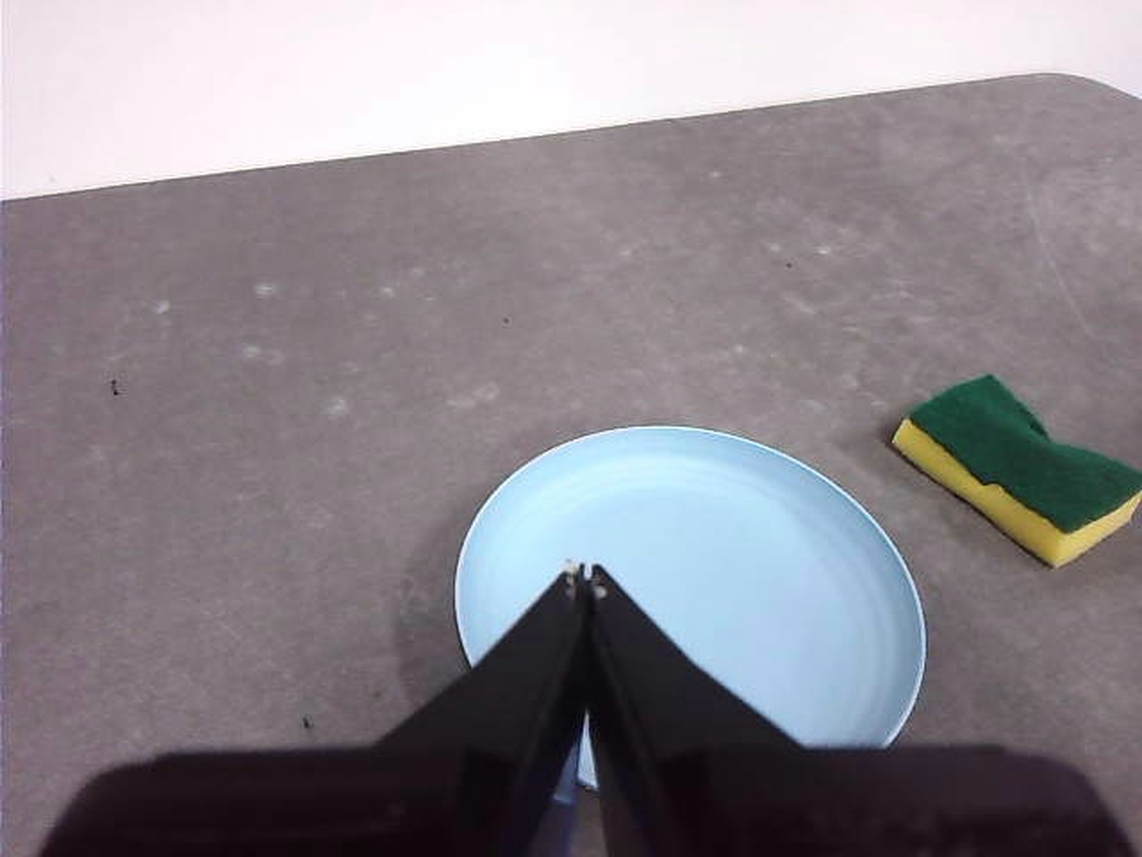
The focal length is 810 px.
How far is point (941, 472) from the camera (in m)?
0.433
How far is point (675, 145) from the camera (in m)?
0.776
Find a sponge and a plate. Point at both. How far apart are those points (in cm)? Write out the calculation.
Sponge: at (1053, 495), depth ≈ 39.3 cm
Plate: at (762, 570), depth ≈ 38.4 cm
Offset across the image ≈ 14.6 cm
Depth offset = 39.3 - 38.4 = 0.9 cm
Straight-line distance = √(offset across the image² + depth offset²) = √(14.6² + 0.9²) = 14.6 cm
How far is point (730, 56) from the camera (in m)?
0.801
